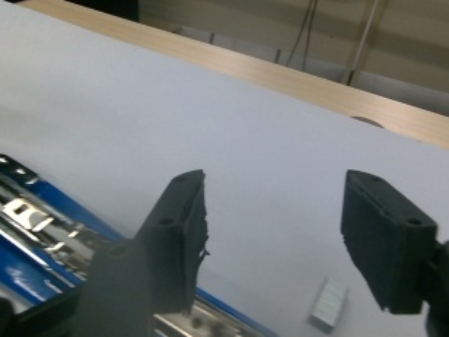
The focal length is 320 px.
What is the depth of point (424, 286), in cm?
7.0
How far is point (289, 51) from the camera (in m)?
1.38
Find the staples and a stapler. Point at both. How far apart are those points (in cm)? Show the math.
Staples: pixel (328, 304), depth ≈ 16.5 cm
Stapler: pixel (32, 234), depth ≈ 14.9 cm
Offset in the image plane ≈ 15.0 cm
Depth offset = 16.5 - 14.9 = 1.6 cm
Total distance = √(offset in the image plane² + depth offset²) = √(15.0² + 1.6²) = 15.1 cm
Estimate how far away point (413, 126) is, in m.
0.34
